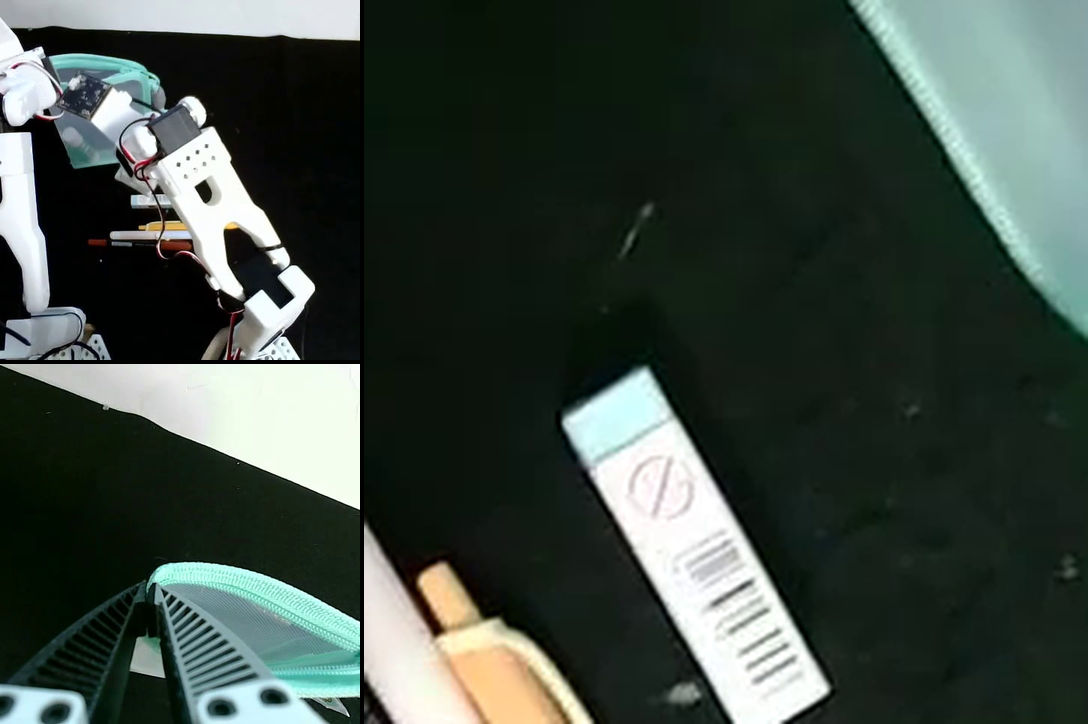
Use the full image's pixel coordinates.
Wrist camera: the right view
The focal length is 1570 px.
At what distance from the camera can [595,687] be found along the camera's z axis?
261 millimetres

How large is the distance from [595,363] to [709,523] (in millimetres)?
33

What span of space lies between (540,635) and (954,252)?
96 millimetres

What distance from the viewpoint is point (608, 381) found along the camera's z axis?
10.30 inches

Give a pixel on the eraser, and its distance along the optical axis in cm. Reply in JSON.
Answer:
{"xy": [699, 554], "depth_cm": 26.0}

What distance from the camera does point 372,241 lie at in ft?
0.839

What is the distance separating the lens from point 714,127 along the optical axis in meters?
0.265

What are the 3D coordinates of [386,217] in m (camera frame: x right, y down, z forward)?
(-0.055, -0.023, 0.256)

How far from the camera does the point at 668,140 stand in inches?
10.39

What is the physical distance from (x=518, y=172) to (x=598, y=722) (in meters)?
0.092

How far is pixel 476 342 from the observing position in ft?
0.847

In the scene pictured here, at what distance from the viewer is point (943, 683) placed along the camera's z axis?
0.889 feet

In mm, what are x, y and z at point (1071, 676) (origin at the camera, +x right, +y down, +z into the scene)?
(62, 56, 275)

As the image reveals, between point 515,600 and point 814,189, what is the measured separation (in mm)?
85

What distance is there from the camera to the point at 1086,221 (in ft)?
0.881

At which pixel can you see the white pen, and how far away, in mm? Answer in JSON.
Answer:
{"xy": [372, 621], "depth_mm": 249}
